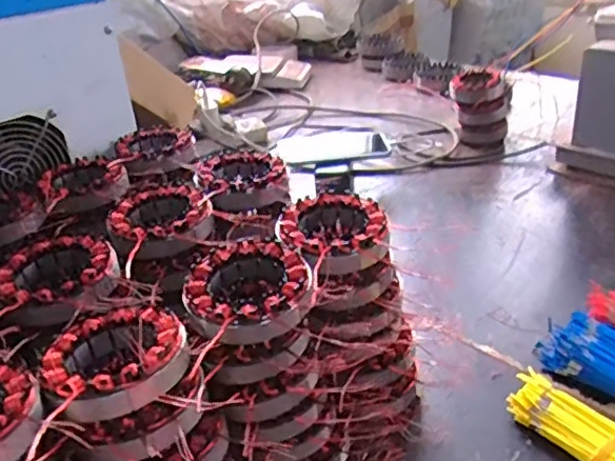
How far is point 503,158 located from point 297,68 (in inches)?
26.09

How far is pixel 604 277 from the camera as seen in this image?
27.47 inches

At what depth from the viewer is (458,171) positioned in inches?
39.39

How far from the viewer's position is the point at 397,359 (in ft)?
1.747

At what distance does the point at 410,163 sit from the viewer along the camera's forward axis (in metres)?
1.037

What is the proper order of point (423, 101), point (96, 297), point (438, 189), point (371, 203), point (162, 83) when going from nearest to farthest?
point (96, 297) < point (371, 203) < point (438, 189) < point (162, 83) < point (423, 101)

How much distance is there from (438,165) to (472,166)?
5.5cm

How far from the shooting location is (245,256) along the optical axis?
462 millimetres

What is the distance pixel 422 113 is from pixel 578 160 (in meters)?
0.351

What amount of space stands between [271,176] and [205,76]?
3.363 feet

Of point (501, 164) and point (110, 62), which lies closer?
point (110, 62)

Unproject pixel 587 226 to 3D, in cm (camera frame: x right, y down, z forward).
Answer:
(37.7, -0.5, 82.2)

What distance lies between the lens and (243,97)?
1386 millimetres

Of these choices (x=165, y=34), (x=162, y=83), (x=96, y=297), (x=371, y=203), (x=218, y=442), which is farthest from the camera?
(x=165, y=34)

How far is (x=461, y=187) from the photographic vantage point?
947mm

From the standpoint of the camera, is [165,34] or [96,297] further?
[165,34]

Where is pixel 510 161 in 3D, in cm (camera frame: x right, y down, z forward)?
(33.9, -11.5, 102.5)

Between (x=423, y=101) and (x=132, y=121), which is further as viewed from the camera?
(x=423, y=101)

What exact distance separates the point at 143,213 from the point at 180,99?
2.017 feet

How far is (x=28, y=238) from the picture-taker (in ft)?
1.833

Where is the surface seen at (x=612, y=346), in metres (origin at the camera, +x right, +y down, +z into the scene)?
(0.277, 0.106, 0.552)

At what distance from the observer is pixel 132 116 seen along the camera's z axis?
2.368 feet

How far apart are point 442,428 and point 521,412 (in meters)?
0.069
